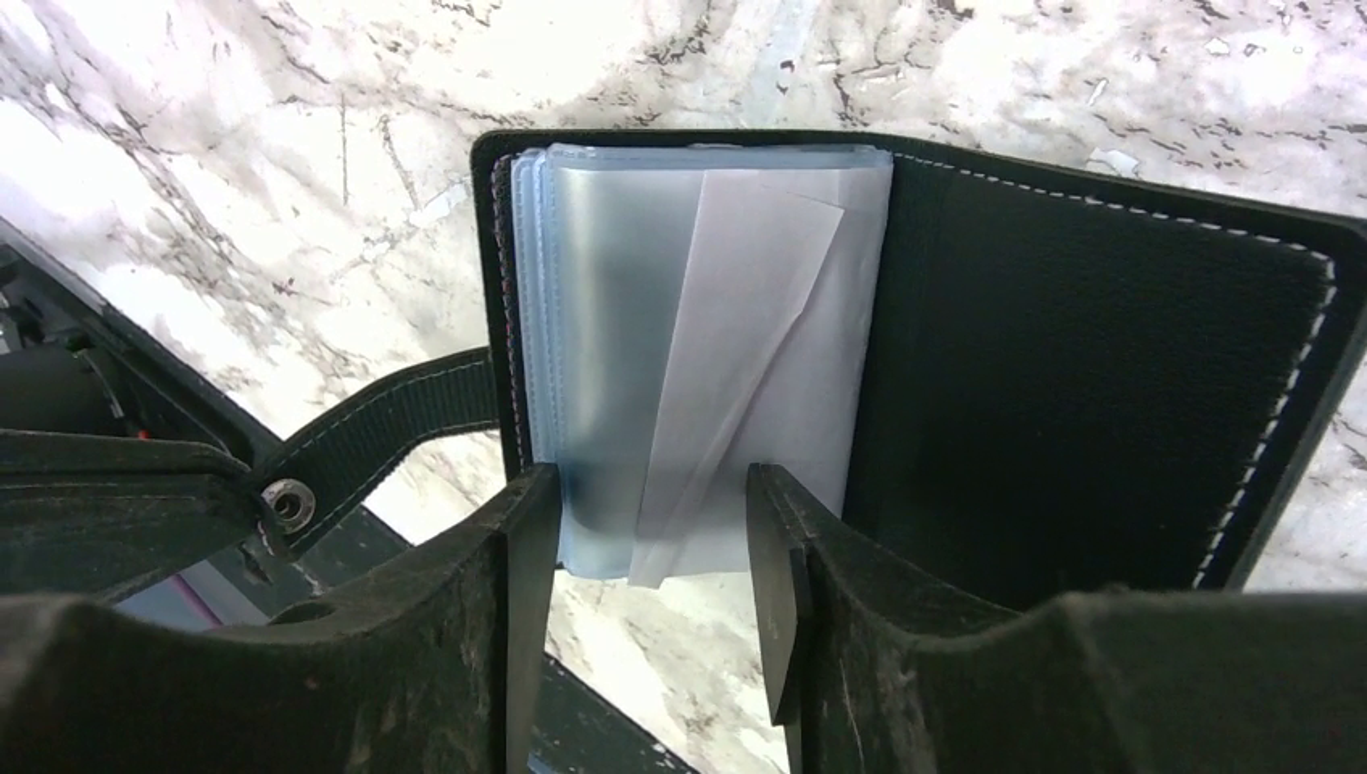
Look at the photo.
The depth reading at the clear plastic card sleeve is 12.5 centimetres.
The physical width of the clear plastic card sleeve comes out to 6.5 centimetres.
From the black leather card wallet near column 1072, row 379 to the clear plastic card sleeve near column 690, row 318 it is 6.4 centimetres.
